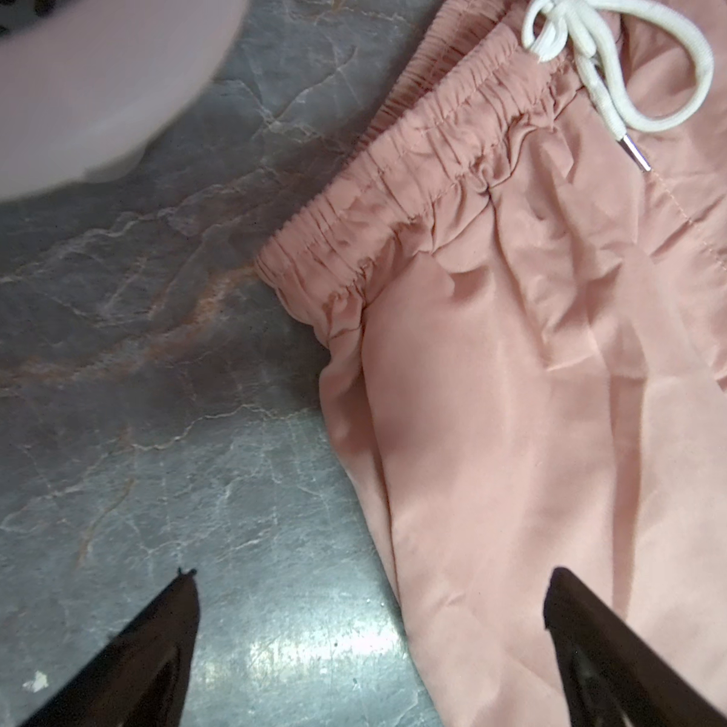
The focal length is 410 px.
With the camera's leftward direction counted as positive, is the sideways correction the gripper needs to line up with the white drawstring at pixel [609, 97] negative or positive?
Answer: negative
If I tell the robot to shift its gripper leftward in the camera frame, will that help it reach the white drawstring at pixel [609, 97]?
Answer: no
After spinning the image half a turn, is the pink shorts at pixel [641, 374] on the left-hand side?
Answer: yes
